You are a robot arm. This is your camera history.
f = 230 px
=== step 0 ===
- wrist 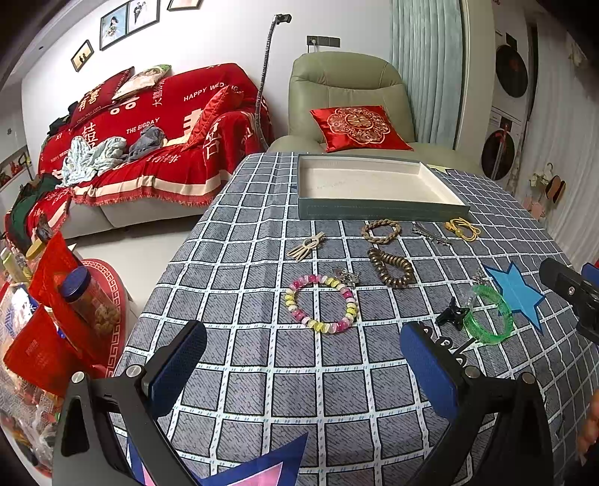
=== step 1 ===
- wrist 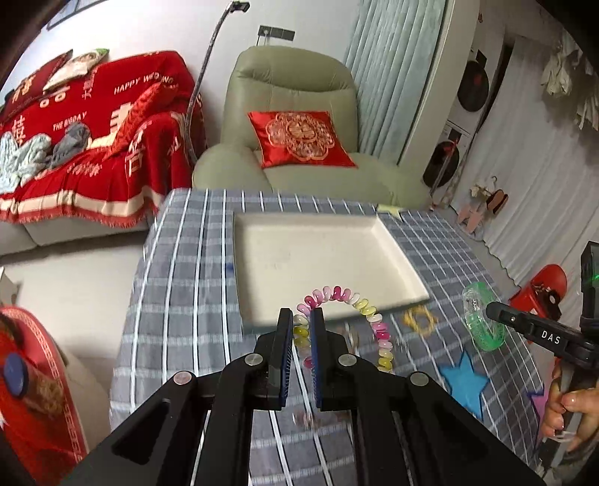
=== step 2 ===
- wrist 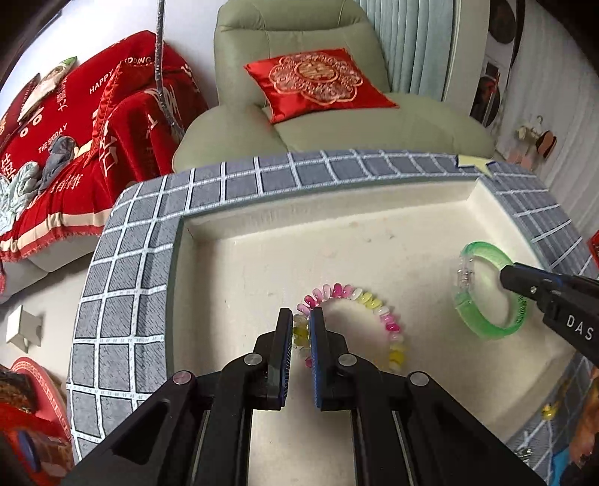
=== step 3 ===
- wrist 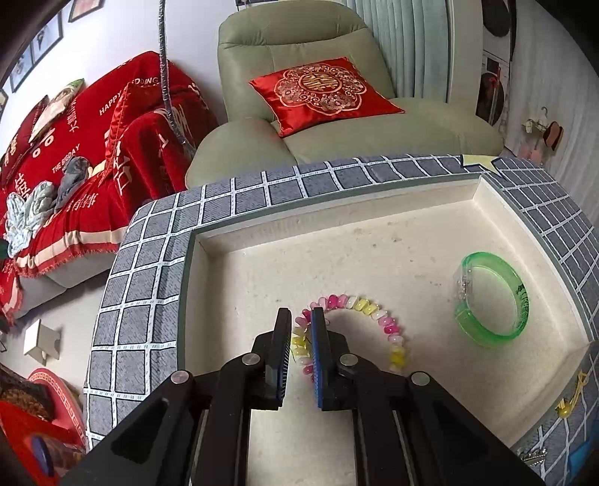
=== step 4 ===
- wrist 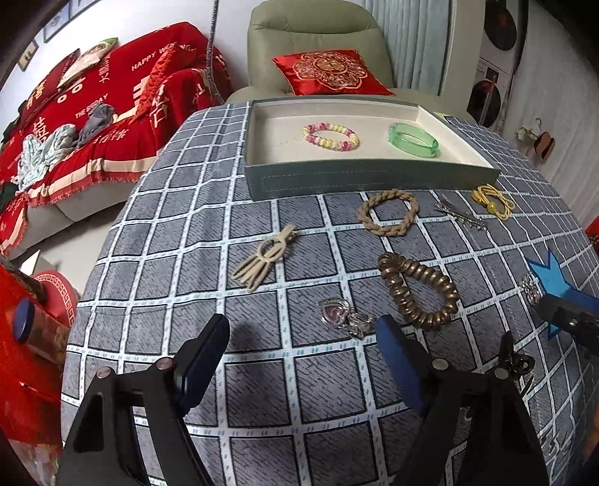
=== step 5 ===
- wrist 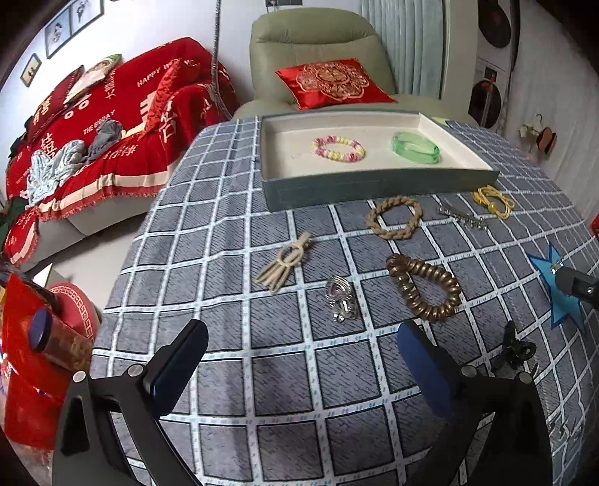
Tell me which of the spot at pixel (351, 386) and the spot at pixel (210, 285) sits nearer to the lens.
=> spot at pixel (351, 386)
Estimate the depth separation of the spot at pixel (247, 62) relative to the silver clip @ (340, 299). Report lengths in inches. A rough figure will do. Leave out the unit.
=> 37
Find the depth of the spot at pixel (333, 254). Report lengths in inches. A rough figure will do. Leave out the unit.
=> 7
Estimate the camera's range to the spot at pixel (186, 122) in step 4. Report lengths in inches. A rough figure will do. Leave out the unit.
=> 13
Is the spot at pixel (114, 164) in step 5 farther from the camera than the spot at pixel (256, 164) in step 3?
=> yes
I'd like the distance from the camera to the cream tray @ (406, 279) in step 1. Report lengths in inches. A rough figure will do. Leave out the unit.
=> 15
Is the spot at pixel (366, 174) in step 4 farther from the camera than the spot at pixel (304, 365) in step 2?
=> yes
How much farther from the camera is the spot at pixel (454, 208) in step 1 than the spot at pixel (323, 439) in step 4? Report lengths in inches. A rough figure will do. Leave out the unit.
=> 81
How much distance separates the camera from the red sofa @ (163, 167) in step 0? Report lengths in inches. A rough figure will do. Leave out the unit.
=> 36
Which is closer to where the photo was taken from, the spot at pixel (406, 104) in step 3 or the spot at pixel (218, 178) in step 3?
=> spot at pixel (218, 178) in step 3
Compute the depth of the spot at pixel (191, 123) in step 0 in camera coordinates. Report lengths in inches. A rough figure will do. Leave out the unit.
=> 49
